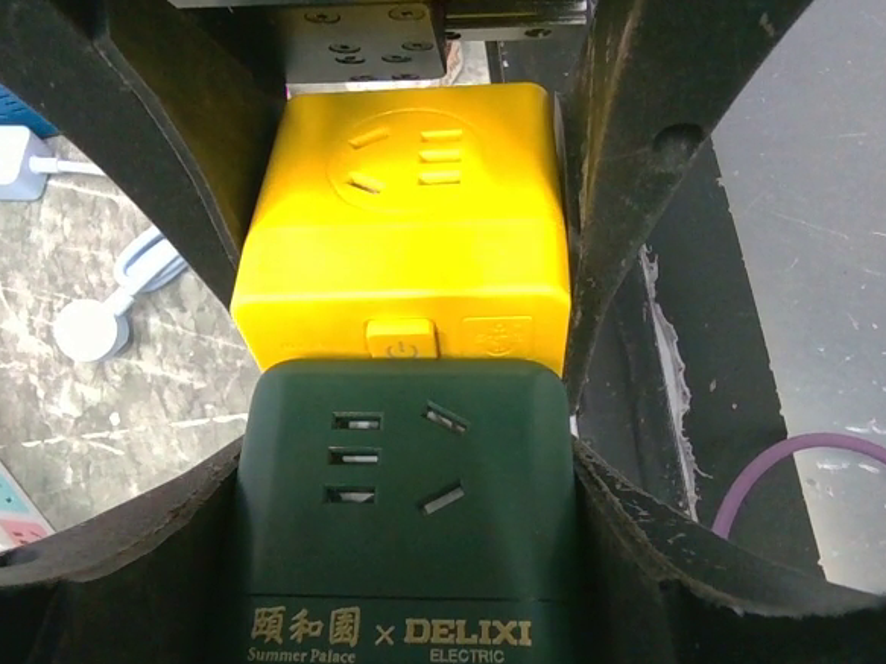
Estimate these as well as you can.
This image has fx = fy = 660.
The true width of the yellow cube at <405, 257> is 6 centimetres.
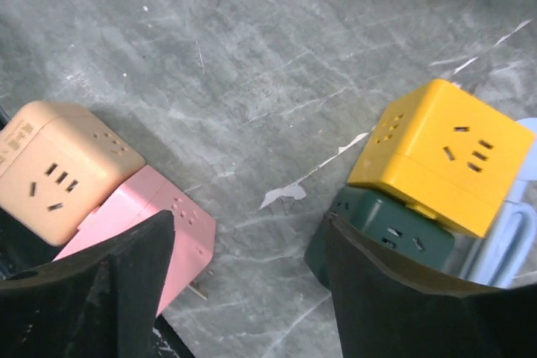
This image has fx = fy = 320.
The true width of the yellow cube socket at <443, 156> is 7 centimetres.
